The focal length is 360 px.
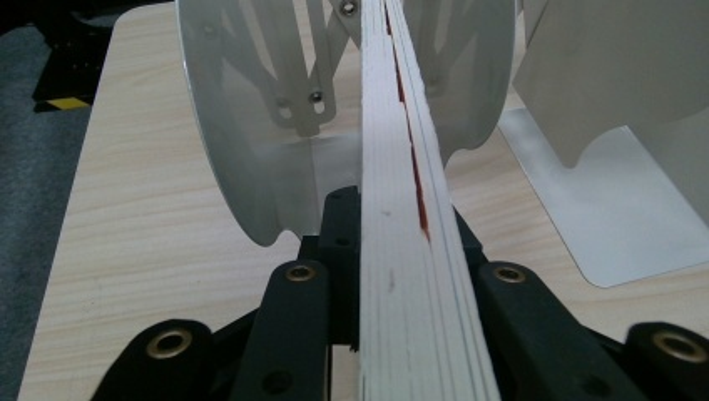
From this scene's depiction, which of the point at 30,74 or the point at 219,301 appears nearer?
the point at 219,301

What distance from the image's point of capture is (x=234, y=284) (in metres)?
0.214

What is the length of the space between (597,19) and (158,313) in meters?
0.280

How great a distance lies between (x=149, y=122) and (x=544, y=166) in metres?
0.292

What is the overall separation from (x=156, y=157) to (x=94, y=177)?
1.74 inches

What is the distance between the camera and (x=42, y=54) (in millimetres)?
1240

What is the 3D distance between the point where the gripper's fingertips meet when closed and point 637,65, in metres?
0.142

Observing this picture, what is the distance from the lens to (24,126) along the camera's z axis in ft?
3.550

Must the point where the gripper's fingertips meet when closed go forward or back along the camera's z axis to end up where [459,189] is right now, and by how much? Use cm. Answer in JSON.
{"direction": "forward", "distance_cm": 12.5}

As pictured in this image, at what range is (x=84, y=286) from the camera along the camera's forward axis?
0.217 metres

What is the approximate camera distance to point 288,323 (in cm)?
6.2

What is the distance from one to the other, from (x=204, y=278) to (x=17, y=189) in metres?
1.114

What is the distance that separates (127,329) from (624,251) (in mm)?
290

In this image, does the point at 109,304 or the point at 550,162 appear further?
the point at 550,162

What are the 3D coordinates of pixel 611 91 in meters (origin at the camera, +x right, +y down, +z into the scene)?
(0.125, -0.054, 0.176)

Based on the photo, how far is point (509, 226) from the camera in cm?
22.4

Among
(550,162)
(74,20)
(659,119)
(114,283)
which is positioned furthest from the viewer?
(74,20)

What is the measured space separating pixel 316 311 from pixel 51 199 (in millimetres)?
1191

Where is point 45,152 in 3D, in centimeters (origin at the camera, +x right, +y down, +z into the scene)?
(-88.1, -13.7, 102.7)

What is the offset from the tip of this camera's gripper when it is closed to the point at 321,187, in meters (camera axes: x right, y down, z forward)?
(-0.032, -0.016, 0.130)

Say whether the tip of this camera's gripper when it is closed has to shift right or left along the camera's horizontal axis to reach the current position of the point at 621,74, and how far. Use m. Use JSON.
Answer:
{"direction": "right", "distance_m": 0.115}

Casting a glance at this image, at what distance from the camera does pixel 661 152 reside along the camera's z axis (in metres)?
0.234

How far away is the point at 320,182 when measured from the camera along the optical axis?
9.66 inches

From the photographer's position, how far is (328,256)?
84 mm

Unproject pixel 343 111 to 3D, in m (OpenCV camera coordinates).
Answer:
(-0.008, -0.068, 0.277)

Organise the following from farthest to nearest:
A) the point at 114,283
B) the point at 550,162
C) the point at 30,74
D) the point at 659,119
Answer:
the point at 30,74, the point at 550,162, the point at 114,283, the point at 659,119

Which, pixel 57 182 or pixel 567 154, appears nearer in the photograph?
pixel 567 154
